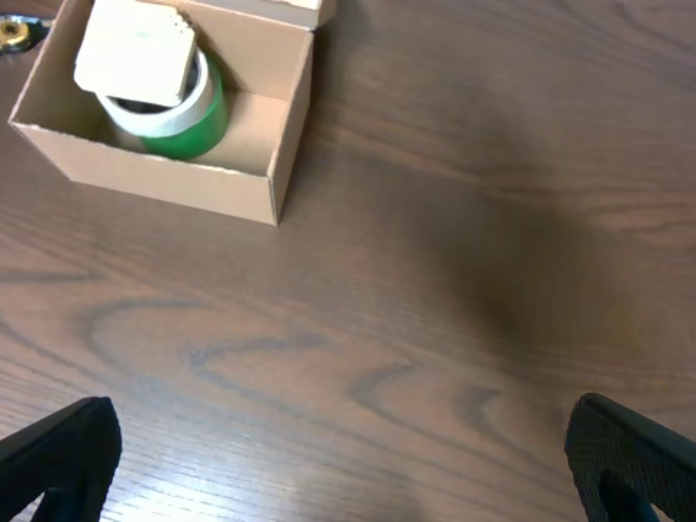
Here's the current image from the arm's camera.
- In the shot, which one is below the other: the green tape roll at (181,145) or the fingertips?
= The fingertips
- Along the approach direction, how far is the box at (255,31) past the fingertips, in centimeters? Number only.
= 34.8
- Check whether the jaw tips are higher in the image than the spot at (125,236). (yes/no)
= No
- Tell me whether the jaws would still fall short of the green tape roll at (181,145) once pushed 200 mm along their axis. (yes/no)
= Yes
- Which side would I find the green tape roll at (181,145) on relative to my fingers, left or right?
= left
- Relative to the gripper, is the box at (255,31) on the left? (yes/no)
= Yes
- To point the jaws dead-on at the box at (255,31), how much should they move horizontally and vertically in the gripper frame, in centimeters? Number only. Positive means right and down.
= [-7.1, -8.1]
